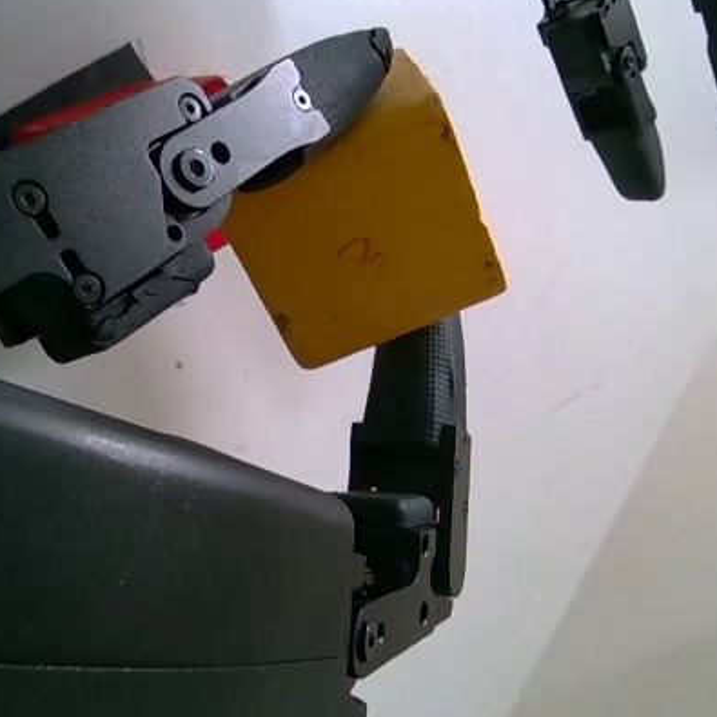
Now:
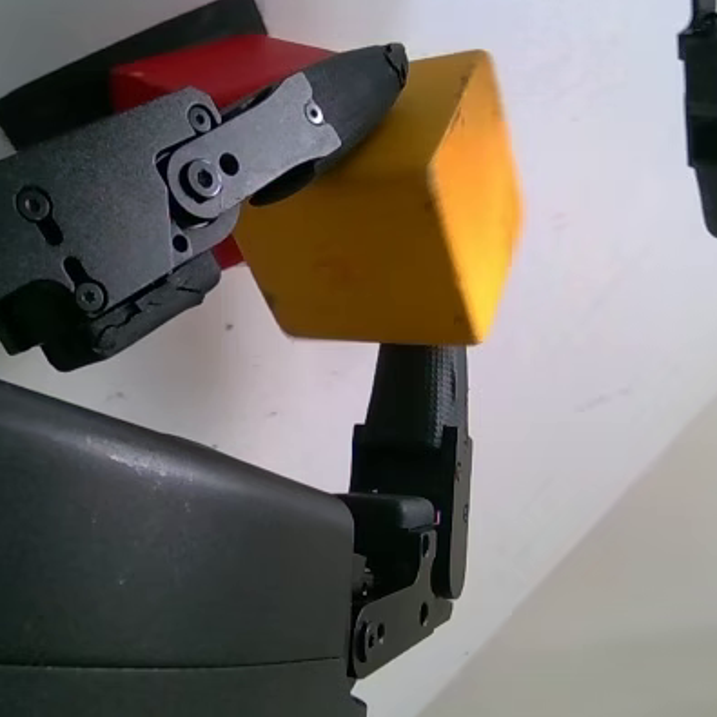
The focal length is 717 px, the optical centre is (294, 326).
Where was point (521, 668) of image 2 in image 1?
[571, 695]
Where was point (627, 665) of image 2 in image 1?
[675, 666]
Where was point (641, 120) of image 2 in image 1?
[536, 120]
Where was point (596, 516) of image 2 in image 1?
[606, 520]
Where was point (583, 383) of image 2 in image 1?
[552, 382]
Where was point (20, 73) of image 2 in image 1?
out of view
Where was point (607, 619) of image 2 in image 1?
[644, 624]
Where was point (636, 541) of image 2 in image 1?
[652, 538]
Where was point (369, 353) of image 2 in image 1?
[326, 377]
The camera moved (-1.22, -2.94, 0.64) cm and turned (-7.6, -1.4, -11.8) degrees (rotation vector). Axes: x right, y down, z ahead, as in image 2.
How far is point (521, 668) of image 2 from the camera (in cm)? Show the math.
Same point in image 1: (571, 695)
Lens distortion: small
Without the rotation = (571, 695) rotated by (7.6, 1.4, 11.8) degrees = (506, 632)
Disparity in y = 632 - 668 = -36 px
Pixels from centre = 632 - 326 = 306 px
Depth = (focal length · move down - pixels from centre · move ahead) / disparity = (717 · (-2.94) - 306 · 0.64) / (-36) = (-2107.98 - 195.84) / (-36) = -2303.82 / (-36) = 64.0 cm
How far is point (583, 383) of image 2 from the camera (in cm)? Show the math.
Same point in image 1: (552, 382)
Lens distortion: small
Without the rotation = (552, 382) rotated by (7.6, 1.4, 11.8) degrees = (563, 341)
Disparity in y = 341 - 383 = -42 px
Pixels from centre = 341 - 326 = 15 px
Depth = (focal length · move down - pixels from centre · move ahead) / disparity = (717 · (-2.94) - 15 · 0.64) / (-42) = (-2107.98 - 9.6) / (-42) = -2117.58 / (-42) = 50.4 cm
